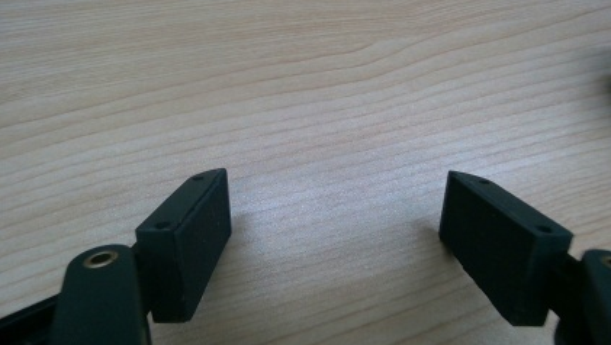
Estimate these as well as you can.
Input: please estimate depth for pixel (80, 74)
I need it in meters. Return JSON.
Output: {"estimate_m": 0.141}
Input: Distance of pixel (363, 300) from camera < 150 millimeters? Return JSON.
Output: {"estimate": true}
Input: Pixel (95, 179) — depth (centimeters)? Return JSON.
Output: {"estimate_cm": 11.6}
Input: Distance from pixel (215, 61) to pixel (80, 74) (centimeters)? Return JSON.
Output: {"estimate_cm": 6.1}
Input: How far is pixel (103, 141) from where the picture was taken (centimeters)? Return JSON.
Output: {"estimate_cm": 12.4}
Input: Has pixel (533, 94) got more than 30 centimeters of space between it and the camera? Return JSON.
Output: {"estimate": false}
